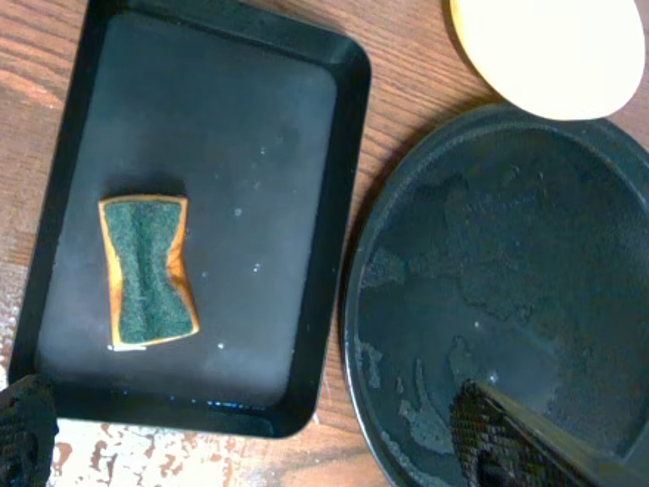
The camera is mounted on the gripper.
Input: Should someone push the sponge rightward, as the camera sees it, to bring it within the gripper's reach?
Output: yes
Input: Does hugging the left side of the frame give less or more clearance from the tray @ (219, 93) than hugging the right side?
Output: less
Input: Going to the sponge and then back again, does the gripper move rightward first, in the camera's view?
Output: no
